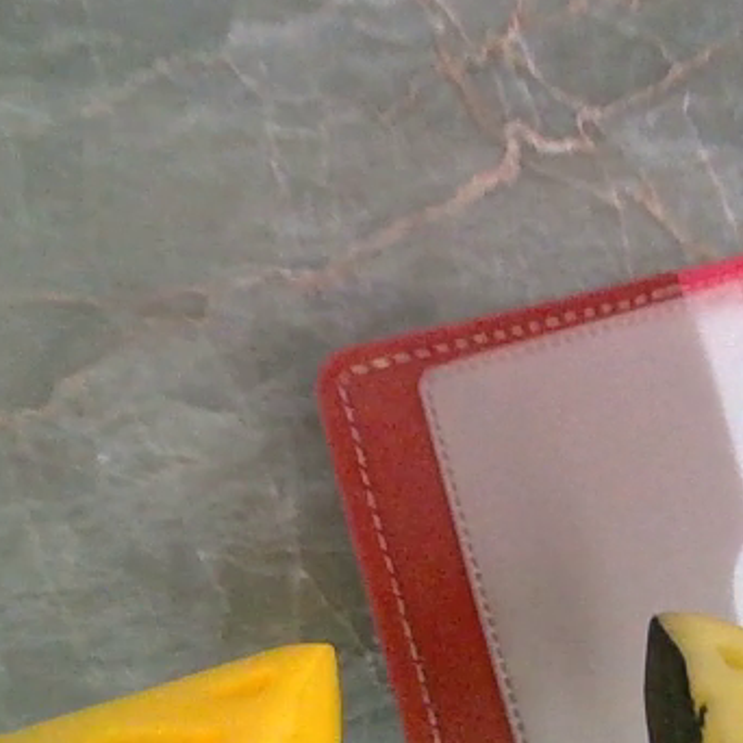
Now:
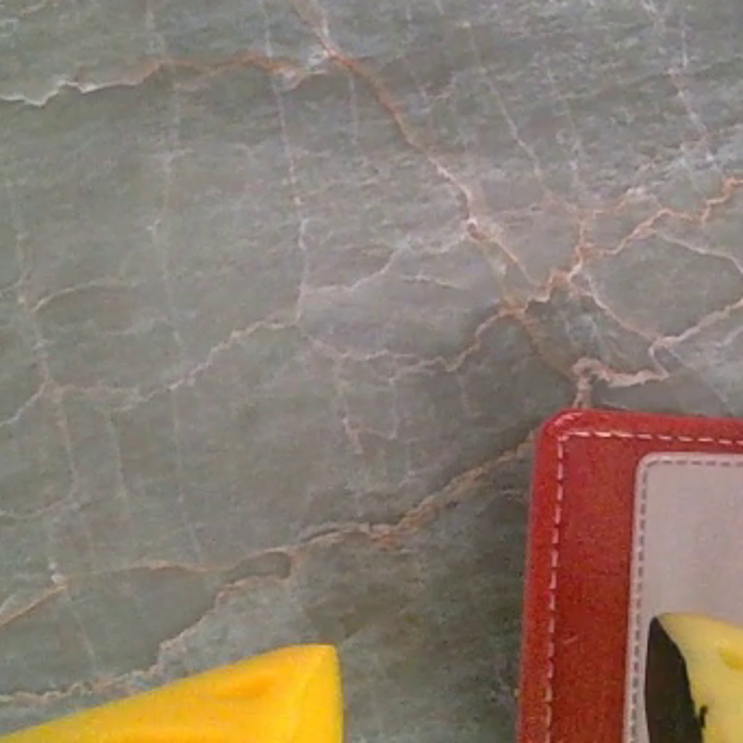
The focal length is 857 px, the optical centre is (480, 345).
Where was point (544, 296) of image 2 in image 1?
[479, 57]
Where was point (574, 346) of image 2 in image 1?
[506, 109]
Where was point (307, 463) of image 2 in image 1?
[229, 202]
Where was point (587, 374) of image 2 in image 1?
[517, 138]
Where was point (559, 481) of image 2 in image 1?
moved
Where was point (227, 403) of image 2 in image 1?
[146, 133]
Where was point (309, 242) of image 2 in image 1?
out of view
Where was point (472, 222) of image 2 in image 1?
out of view
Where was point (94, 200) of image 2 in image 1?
out of view
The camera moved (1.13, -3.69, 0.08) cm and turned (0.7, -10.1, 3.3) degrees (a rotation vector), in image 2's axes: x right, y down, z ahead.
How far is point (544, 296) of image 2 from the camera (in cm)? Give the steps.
In image 1: (479, 57)
Lens distortion: small
Without the rotation = (479, 57) rotated by (-0.7, 10.1, -3.3) degrees = (615, 61)
Parallax in y = 61 - 296 = -235 px
Pixels from centre = 61 - 345 = -284 px
Depth = (focal length × move down - pixels from centre × move ahead) / parallax = (857 × (-3.69) - (-284) × 0.08) / (-235) = (-3162.33 - (-22.72)) / (-235) = -3139.61 / (-235) = 13.4 cm
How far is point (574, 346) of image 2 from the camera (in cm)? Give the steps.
In image 1: (506, 109)
Lens distortion: small
Without the rotation = (506, 109) rotated by (-0.7, 10.1, -3.3) degrees = (645, 110)
Parallax in y = 110 - 346 = -236 px
Pixels from centre = 110 - 345 = -235 px
Depth = (focal length × move down - pixels from centre × move ahead) / parallax = (857 × (-3.69) - (-235) × 0.08) / (-236) = (-3162.33 - (-18.8)) / (-236) = -3143.53 / (-236) = 13.3 cm
